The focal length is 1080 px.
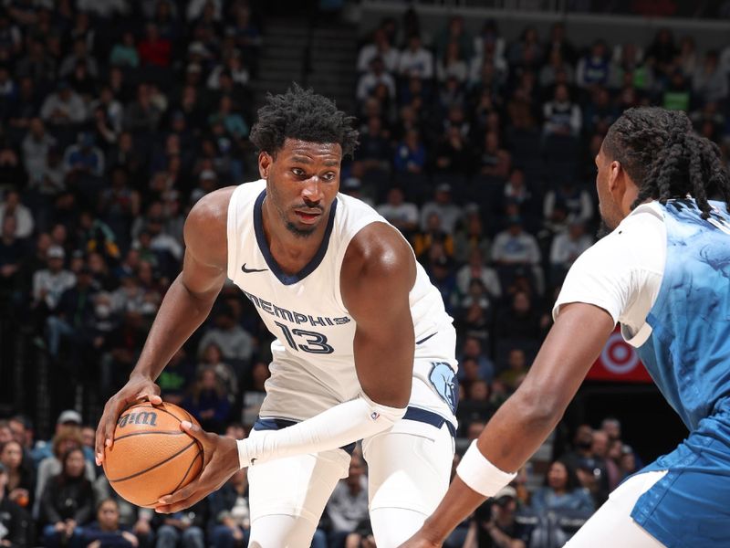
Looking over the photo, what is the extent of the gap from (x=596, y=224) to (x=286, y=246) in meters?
9.81

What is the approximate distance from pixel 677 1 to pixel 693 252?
49.6ft

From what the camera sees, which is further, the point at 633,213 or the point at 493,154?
the point at 493,154

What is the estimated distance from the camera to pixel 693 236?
8.85 feet

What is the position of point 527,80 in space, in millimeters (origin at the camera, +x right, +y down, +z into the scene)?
(2174, -2576, 14391)

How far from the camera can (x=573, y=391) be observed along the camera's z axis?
2.47 meters

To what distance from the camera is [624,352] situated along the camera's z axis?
11250 mm

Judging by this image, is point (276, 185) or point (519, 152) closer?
point (276, 185)

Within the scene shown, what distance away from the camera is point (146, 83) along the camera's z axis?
13906 mm

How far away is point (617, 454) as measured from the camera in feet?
33.1

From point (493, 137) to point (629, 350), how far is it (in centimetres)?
361

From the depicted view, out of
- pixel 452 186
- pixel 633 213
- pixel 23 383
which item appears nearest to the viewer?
pixel 633 213

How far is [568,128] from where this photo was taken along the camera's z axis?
45.9ft

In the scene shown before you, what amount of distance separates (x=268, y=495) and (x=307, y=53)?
1142 centimetres

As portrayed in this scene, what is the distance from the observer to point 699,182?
2.85 meters

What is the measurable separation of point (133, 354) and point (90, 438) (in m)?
1.36

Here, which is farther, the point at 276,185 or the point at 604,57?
the point at 604,57

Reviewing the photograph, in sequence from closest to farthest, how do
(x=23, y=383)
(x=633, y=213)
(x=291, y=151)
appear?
(x=633, y=213)
(x=291, y=151)
(x=23, y=383)

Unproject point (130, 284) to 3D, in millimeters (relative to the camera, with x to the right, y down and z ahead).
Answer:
(-2441, 109, 11242)

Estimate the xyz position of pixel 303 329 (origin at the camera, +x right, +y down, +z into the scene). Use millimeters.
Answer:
(-231, 207, 4047)

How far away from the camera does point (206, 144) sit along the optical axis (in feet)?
42.0

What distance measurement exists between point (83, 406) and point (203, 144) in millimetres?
3796

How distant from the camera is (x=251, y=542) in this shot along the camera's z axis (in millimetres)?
3977
